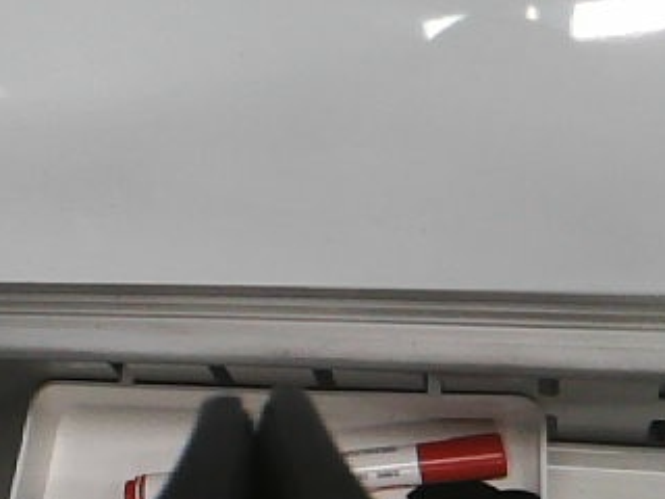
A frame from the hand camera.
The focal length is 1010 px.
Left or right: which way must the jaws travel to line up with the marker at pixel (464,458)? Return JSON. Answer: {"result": "right"}
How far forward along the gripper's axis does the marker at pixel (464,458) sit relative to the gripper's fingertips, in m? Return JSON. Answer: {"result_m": 0.207}
